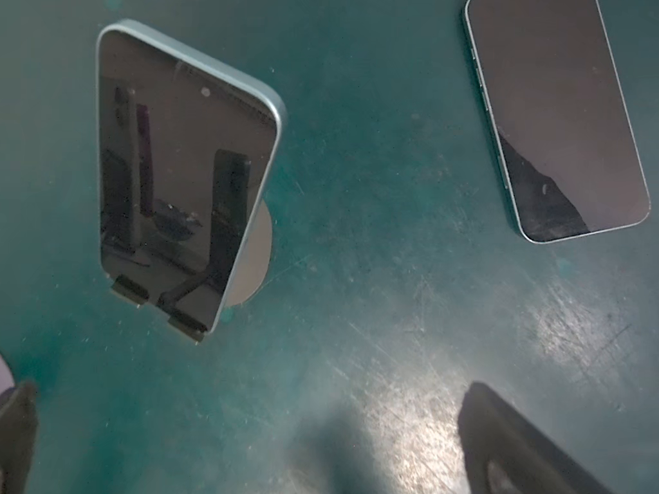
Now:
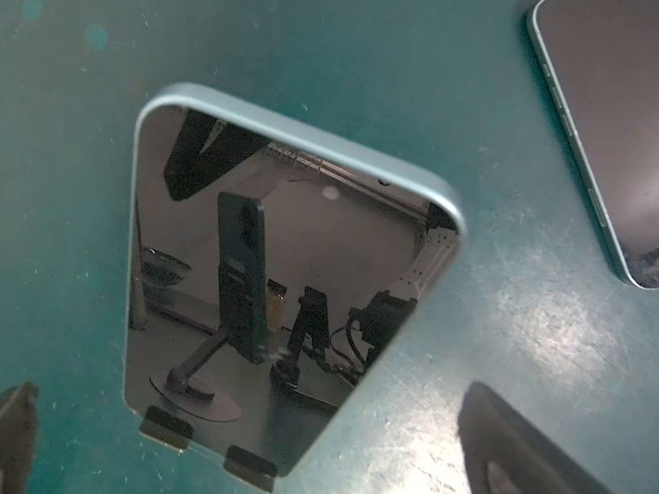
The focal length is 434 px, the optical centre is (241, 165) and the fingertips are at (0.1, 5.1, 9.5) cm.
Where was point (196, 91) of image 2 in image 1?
[134, 25]
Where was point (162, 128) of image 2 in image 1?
[116, 50]
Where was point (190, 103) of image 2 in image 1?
[127, 30]
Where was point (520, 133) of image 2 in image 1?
[447, 105]
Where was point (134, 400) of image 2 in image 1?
[109, 267]
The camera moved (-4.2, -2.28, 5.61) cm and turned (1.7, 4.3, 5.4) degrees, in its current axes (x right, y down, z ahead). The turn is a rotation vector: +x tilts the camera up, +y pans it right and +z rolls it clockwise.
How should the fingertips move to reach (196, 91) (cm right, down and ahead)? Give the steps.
In image 1: (134, 25)
Lens distortion: small
With the camera's turn undone = (134, 25) rotated by (-1.7, -4.3, -5.4) degrees = (87, 48)
Disparity in x = 87 - 196 = -109 px
Pixels from centre = 87 - 241 = -154 px
Depth = (focal length * move right - pixels from centre * move ahead) / disparity = (434 * (-4.2) - (-154) * 5.61) / (-109) = (-1822.8 - (-863.94)) / (-109) = -958.86 / (-109) = 8.8 cm
Right of the camera = (x - centre x) * depth / focal length = (196 - 241) * 8.8 / 434 = -0.9 cm
Down from the camera = (y - centre y) * depth / focal length = (91 - 165) * 8.8 / 434 = -1.5 cm
From the fingertips = (right, down, depth) - fingertips = (-0.9, -1.5, 8.8) - (0.1, 5.1, 9.5) = (-1.0, -6.6, -0.7) cm
Between the fingers? no
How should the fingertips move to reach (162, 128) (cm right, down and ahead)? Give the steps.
In image 1: (116, 50)
Lens distortion: small
With the camera's turn undone = (116, 50) rotated by (-1.7, -4.3, -5.4) degrees = (71, 75)
Disparity in x = 71 - 162 = -91 px
Pixels from centre = 71 - 241 = -170 px
Depth = (focal length * move right - pixels from centre * move ahead) / disparity = (434 * (-4.2) - (-170) * 5.61) / (-91) = (-1822.8 - (-953.7)) / (-91) = -869.1 / (-91) = 9.6 cm
Right of the camera = (x - centre x) * depth / focal length = (162 - 241) * 9.6 / 434 = -1.7 cm
Down from the camera = (y - centre y) * depth / focal length = (128 - 165) * 9.6 / 434 = -0.8 cm
From the fingertips = (right, down, depth) - fingertips = (-1.7, -0.8, 9.6) - (0.1, 5.1, 9.5) = (-1.8, -5.9, 0.1) cm
Between the fingers? no
